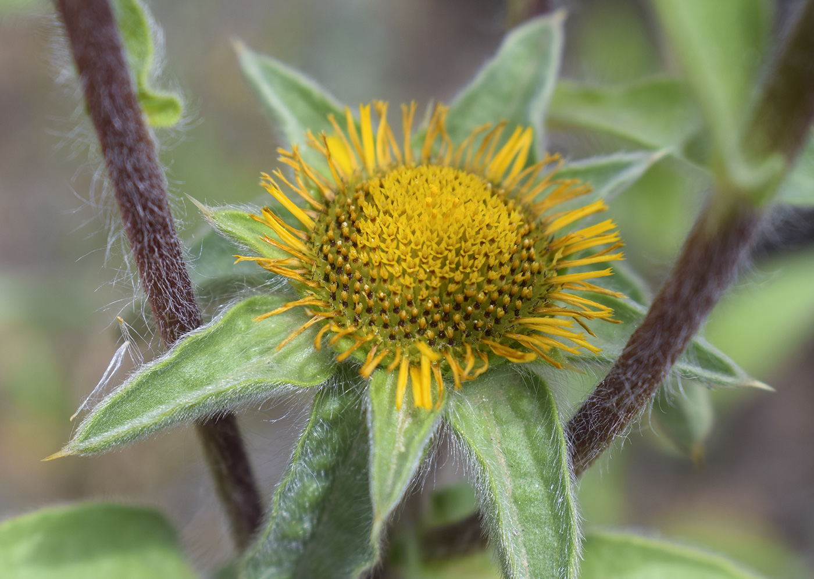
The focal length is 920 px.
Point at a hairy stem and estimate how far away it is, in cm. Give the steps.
Pixel: (664, 331)
Endpoints: (574, 472), (747, 201)
Size in pixels = sqrt((747 - 574)^2 + (472 - 201)^2) = 322 px
Actual size ≈ 2.0 cm
Distance = focal length * actual size / size in pixels = 920 * 2.0 / 322 = 5.7 cm
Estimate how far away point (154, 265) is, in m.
0.061
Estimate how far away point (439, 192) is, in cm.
6.9
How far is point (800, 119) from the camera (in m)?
0.052
